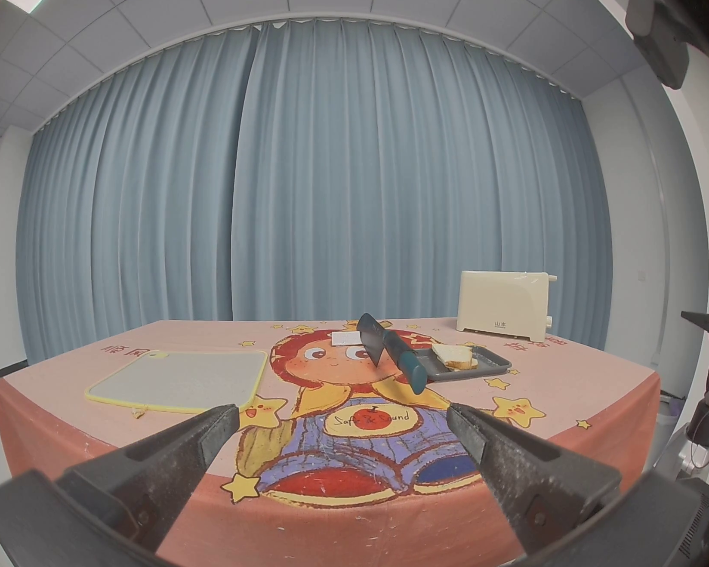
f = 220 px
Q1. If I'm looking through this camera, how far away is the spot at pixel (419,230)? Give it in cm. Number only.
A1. 120.2

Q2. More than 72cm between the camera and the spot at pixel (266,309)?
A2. Yes

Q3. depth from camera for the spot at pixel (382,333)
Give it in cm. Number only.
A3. 34.5

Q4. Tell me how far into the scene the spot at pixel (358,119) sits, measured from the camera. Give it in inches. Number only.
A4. 45.6

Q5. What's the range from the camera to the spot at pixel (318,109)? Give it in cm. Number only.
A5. 112.4

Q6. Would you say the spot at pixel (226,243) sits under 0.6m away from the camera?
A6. No

